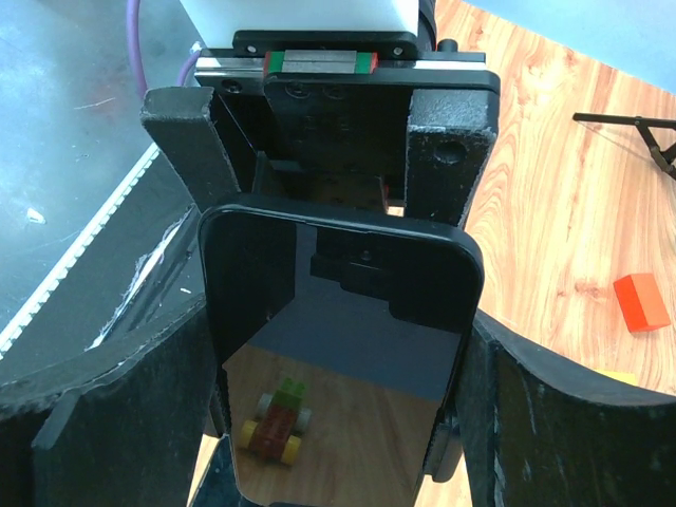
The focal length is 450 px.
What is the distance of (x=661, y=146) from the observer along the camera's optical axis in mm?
502

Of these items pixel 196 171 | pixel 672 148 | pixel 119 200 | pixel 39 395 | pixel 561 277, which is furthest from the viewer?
pixel 672 148

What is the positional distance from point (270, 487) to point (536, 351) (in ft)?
0.375

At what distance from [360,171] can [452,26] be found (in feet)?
1.605

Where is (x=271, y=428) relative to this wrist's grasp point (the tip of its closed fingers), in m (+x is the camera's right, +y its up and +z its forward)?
(-0.021, -0.040, 0.001)

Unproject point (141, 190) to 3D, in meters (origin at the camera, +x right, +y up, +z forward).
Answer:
(-0.173, 0.055, 0.403)

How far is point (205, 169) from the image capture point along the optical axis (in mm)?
134

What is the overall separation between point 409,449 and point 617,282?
1.245 ft

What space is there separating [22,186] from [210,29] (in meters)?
0.356

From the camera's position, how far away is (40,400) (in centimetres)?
6.8

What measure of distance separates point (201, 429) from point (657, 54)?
698 millimetres

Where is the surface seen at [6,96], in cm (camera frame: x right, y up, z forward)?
(-30.3, 14.4, 42.1)

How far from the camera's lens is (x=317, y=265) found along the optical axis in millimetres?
114

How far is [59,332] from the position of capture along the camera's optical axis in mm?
349

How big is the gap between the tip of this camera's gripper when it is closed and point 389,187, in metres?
0.046

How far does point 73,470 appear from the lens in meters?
0.073

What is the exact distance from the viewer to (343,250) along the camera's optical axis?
0.109 meters

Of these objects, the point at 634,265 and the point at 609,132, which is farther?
the point at 609,132

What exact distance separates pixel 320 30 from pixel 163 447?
0.353ft

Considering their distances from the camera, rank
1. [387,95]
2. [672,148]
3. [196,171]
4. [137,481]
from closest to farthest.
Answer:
1. [137,481]
2. [387,95]
3. [196,171]
4. [672,148]

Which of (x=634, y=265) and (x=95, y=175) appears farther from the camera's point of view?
(x=634, y=265)

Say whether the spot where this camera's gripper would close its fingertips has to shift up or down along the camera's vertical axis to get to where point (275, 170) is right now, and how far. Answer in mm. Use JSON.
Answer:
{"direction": "up", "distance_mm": 46}

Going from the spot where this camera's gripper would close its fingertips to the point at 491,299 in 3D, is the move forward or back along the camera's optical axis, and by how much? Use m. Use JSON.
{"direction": "forward", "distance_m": 0.261}

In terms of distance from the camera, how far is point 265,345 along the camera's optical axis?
132 mm

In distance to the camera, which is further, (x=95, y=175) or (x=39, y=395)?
(x=95, y=175)

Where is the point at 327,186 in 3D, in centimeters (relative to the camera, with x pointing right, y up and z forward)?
(-0.3, 2.4, 16.5)

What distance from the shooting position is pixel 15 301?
353 mm
